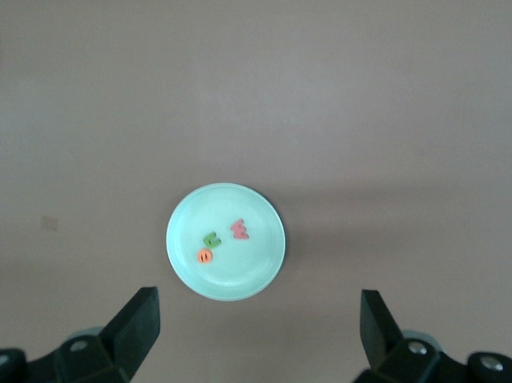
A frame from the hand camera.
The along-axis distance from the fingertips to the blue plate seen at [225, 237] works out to 16 in.
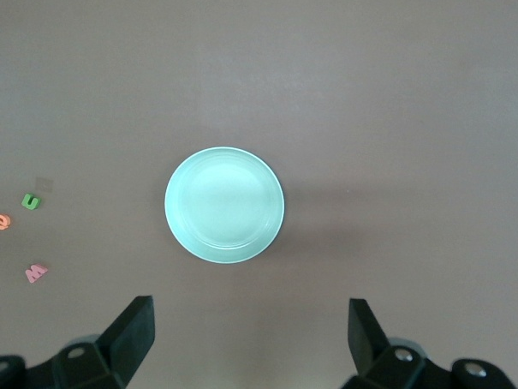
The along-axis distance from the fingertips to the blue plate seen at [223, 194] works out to 16 in.
